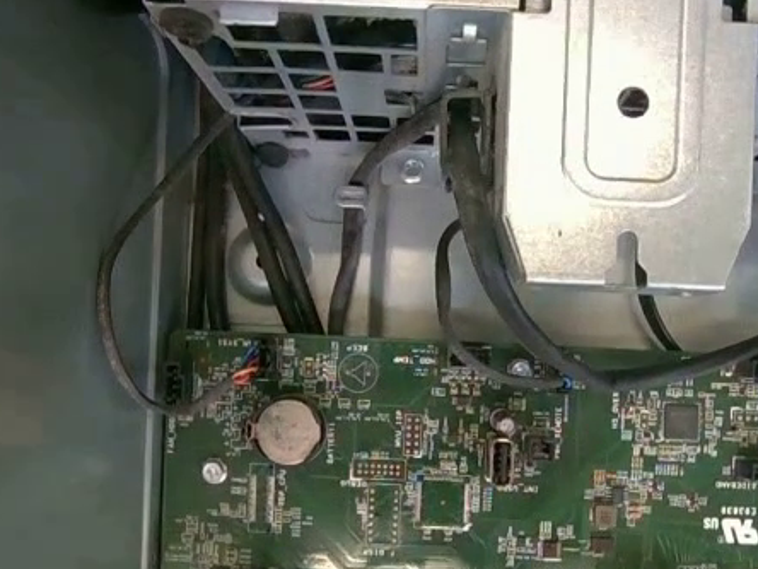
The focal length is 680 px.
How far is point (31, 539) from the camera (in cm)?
14.7
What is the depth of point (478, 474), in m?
0.213
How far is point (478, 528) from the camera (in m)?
0.213
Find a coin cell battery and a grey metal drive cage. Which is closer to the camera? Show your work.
Coin cell battery: at (289, 429), depth ≈ 20.7 cm
Grey metal drive cage: at (630, 125), depth ≈ 13.0 cm
Comparison: 13.0 < 20.7
Closer: grey metal drive cage
